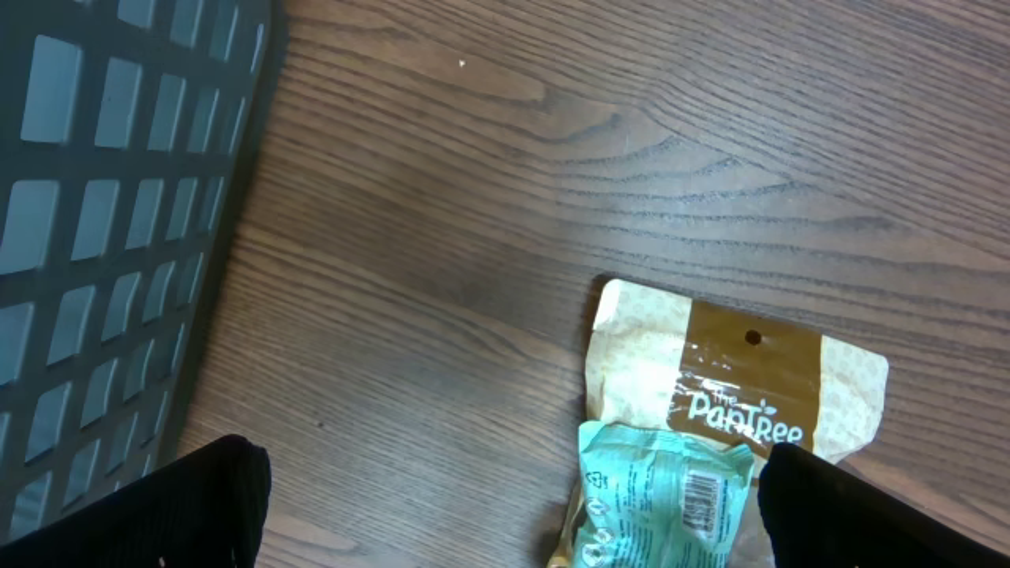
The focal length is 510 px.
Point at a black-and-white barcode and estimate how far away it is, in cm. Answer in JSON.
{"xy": [703, 483], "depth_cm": 23.2}
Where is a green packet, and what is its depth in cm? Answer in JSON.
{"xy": [665, 486], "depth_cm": 23.5}
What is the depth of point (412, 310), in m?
0.280
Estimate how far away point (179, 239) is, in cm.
22.0
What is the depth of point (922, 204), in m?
0.254
